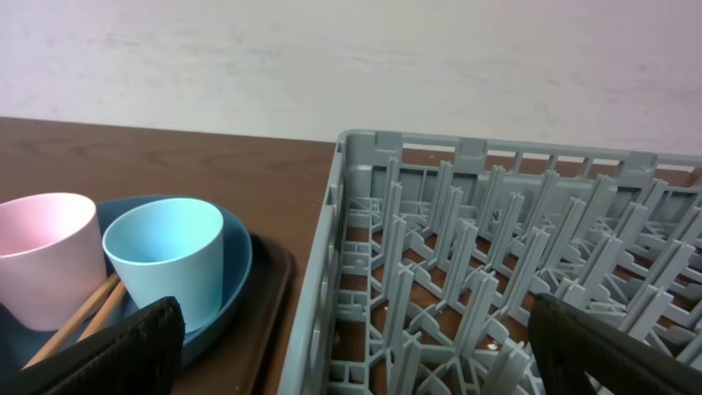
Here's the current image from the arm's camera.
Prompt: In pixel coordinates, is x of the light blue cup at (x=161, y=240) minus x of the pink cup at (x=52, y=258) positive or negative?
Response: Positive.

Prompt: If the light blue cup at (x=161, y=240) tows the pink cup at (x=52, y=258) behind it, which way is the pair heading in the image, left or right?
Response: Right.

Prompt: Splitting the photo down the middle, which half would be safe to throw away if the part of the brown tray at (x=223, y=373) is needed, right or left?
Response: Right.

